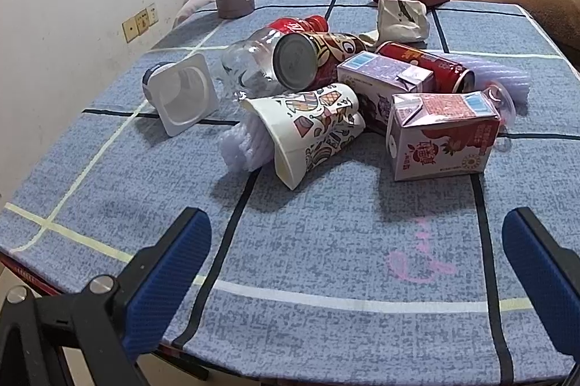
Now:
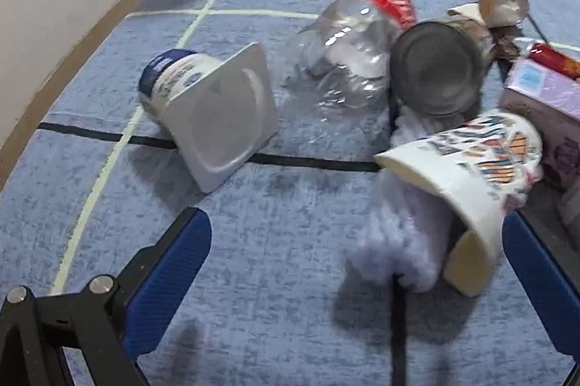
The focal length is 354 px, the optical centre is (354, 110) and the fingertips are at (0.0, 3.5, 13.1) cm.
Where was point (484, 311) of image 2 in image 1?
[300, 201]
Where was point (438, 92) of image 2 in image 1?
[295, 75]
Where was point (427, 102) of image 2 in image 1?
[289, 81]
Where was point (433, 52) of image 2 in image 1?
[291, 51]
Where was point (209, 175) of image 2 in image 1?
[174, 127]
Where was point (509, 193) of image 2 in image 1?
[303, 116]
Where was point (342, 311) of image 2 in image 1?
[217, 190]
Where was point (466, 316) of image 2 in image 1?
[287, 201]
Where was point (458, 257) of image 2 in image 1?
[277, 157]
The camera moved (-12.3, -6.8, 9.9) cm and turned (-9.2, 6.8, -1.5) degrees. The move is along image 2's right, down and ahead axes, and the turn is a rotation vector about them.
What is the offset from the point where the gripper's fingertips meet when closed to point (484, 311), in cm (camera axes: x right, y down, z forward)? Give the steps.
Match in image 1: (300, 201)
Lens distortion: too large to triangulate
Depth by eye ~ 13.1 cm
Right of the camera ~ 5.8 cm
Down from the camera ~ 9.0 cm
Offset = (right, down, depth) - fingertips = (5.8, 9.0, 13.1) - (0.0, 3.5, 13.1) = (5.8, 5.5, 0.0) cm
Between the fingers? no
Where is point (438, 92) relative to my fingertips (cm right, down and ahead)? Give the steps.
Match in image 1: (295, 75)
Lens distortion: small
Without the rotation = (295, 75) rotated by (9.2, -6.8, 1.5) degrees = (250, 12)
Disparity in x = 250 - 438 = -188 px
Pixels from centre = 250 - 354 = -104 px
Depth = (focal length * move right - pixels from centre * move ahead) / disparity = (354 * (-12.3) - (-104) * 9.9) / (-188) = (-4354.2 - (-1029.6)) / (-188) = -3324.6 / (-188) = 17.7 cm
Right of the camera = (x - centre x) * depth / focal length = (438 - 354) * 17.7 / 354 = 4.2 cm
Down from the camera = (y - centre y) * depth / focal length = (92 - 110) * 17.7 / 354 = -0.9 cm
Offset = (right, down, depth) - fingertips = (4.2, -0.9, 17.7) - (0.0, 3.5, 13.1) = (4.2, -4.4, 4.6) cm
Between the fingers? no
